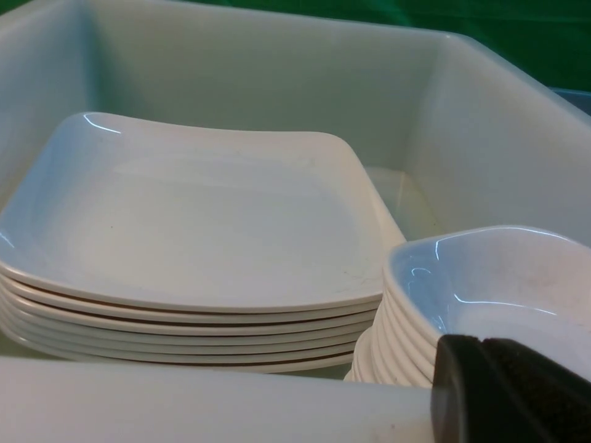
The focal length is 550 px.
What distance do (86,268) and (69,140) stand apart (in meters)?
0.155

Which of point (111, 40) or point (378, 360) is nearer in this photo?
point (378, 360)

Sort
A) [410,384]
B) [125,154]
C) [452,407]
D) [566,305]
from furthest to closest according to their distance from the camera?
[125,154]
[566,305]
[410,384]
[452,407]

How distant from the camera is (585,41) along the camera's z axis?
0.629 meters

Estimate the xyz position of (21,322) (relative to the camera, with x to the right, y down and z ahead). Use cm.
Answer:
(-13.3, 4.9, 26.6)

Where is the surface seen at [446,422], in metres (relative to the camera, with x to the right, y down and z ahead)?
(0.028, 0.038, 0.106)

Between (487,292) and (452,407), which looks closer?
(452,407)

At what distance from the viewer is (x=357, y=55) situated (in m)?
0.535

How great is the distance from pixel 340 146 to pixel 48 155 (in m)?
0.229

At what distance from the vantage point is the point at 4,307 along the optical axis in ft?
0.880

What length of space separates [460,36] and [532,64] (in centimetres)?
15.3

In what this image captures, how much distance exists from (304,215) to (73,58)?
0.260 meters

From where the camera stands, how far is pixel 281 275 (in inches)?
12.69

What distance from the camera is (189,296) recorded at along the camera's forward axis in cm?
28.6

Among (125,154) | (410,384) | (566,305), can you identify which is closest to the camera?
(410,384)

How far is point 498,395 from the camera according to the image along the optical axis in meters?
0.091

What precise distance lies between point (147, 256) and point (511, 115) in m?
0.275

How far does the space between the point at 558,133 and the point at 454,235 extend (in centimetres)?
13.2

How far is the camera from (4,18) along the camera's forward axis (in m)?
0.396

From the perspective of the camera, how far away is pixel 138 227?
1.149 feet

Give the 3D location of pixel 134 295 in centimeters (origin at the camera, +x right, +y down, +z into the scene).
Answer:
(-7.9, 3.6, 26.9)

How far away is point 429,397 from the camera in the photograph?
12.1cm

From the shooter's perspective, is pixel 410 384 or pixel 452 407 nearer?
pixel 452 407
